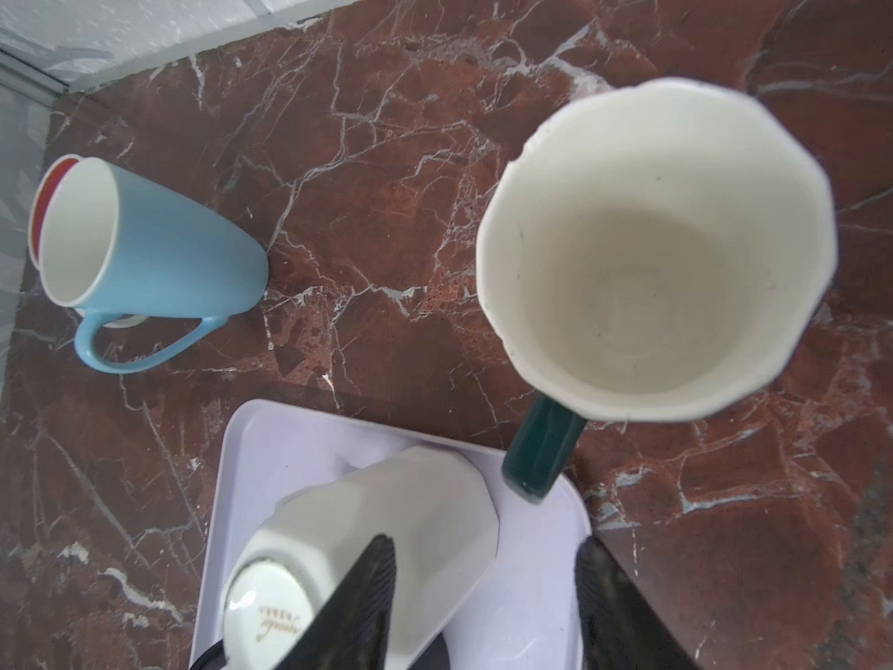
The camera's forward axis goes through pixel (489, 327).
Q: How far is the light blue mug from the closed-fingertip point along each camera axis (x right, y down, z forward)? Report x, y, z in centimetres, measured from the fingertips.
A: (-19.2, -9.6, 12.0)
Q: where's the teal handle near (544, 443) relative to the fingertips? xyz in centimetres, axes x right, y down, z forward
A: (2.0, -2.1, 2.0)
